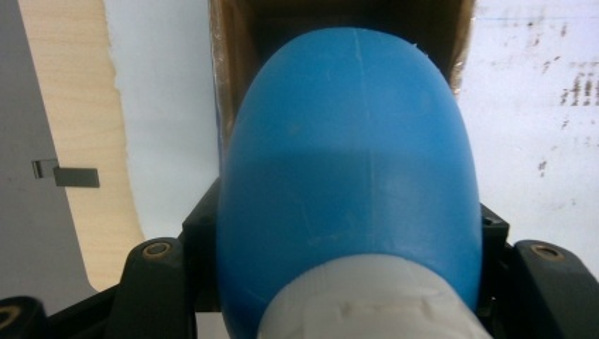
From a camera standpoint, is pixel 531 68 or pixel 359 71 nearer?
pixel 359 71

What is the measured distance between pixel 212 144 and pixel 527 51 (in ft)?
0.998

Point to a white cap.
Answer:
[368, 300]

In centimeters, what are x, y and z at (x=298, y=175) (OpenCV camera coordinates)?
(0.0, 0.1, 6.4)

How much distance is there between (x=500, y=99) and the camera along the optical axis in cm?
28.9

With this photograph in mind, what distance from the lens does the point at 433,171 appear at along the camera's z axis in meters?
0.066

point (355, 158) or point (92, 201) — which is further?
point (92, 201)

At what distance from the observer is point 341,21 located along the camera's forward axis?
250mm

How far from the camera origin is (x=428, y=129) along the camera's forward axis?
0.225 feet

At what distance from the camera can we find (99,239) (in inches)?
13.06

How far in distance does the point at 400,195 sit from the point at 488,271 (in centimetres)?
3.8

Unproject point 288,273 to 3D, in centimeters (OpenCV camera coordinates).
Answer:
(-0.2, 2.1, 6.0)

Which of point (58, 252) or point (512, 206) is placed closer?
point (512, 206)

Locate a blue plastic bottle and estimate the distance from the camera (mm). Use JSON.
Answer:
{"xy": [346, 161], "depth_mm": 63}

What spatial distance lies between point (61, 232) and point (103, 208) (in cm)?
82.8

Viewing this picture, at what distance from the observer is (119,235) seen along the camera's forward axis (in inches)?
13.00

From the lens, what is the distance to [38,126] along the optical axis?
82.6 centimetres

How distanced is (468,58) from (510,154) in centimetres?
10.8

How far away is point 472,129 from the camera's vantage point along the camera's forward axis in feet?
0.974
